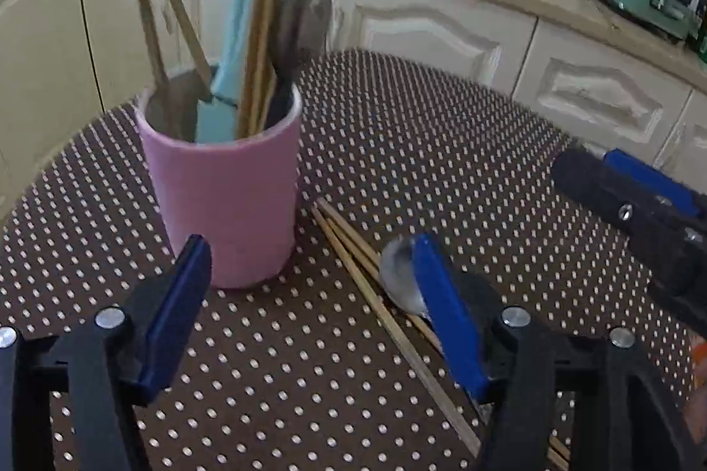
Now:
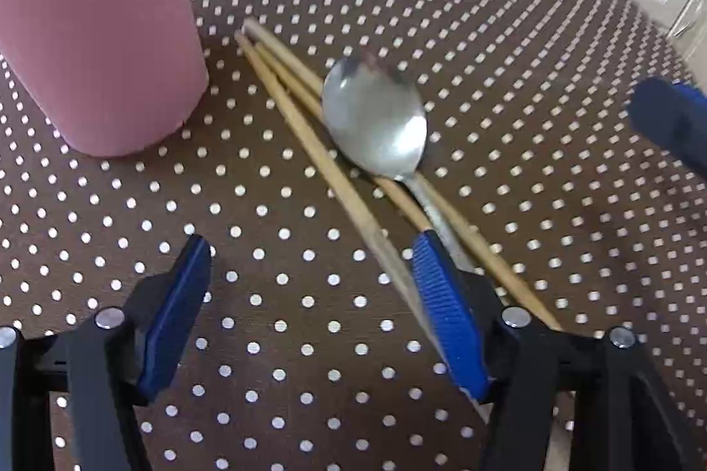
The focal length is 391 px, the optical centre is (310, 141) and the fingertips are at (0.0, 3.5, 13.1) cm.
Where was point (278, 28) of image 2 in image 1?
[340, 206]
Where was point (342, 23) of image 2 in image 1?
[384, 205]
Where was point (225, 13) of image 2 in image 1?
[300, 189]
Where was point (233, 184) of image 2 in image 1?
[315, 314]
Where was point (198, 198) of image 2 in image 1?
[292, 321]
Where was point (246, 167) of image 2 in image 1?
[325, 304]
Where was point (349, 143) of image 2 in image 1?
[393, 293]
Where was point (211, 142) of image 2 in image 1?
[298, 286]
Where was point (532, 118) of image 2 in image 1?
[531, 273]
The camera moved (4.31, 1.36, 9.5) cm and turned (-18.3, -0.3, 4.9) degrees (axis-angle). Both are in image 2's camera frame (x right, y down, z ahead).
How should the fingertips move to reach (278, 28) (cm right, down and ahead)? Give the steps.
In image 1: (340, 206)
Lens distortion: small
With the camera's turn undone = (340, 206) rotated by (18.3, 0.3, -4.9) degrees = (342, 77)
Parallax in x = 342 - 278 = 64 px
Pixels from centre = 342 - 310 = 32 px
Depth = (focal length * move right - pixels from centre * move ahead) / parallax = (391 * 4.31 - 32 * 9.5) / 64 = (1685.21 - 304) / 64 = 1381.21 / 64 = 21.6 cm
Right of the camera: about -1.8 cm
Down from the camera: about -6.5 cm
From the fingertips = (right, down, depth) - fingertips = (-1.8, -6.5, 21.6) - (0.0, 3.5, 13.1) = (-1.8, -10.0, 8.5) cm
Between the fingers? no
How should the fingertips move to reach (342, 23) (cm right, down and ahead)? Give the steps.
In image 1: (384, 205)
Lens distortion: too large to triangulate
Depth by eye: about 21.1 cm
Right of the camera: about 1.8 cm
Down from the camera: about -6.6 cm
From the fingertips = (right, down, depth) - fingertips = (1.8, -6.6, 21.1) - (0.0, 3.5, 13.1) = (1.8, -10.1, 8.0) cm
Between the fingers? no
